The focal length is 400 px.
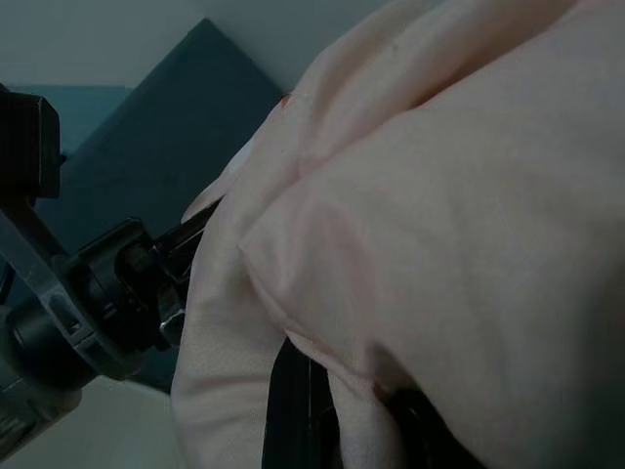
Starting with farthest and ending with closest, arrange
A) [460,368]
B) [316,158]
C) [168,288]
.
[168,288] > [316,158] > [460,368]

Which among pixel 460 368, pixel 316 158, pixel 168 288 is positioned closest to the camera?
pixel 460 368

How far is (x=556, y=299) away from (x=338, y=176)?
0.041 m

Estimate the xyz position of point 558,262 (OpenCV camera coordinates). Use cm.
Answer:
(3.9, 0.5, 6.2)

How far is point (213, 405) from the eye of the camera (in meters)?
0.101

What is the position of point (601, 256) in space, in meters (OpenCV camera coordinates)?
(0.046, 0.004, 0.061)

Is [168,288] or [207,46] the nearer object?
[168,288]

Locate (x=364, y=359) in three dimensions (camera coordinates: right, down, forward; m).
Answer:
(0.009, 0.021, 0.065)

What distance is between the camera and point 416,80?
3.03 inches

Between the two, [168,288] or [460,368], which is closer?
[460,368]

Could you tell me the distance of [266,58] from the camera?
0.924m

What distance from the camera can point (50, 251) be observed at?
0.455 ft

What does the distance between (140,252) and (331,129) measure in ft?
0.316

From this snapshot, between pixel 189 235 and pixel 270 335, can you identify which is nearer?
pixel 270 335

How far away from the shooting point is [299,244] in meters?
0.072

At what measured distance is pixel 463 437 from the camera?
61 millimetres

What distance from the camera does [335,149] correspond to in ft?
0.274

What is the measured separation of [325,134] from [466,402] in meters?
0.058

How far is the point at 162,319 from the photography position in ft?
0.451

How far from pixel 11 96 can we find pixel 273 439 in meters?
0.141

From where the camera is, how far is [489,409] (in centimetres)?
6.1

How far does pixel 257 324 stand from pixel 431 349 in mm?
48
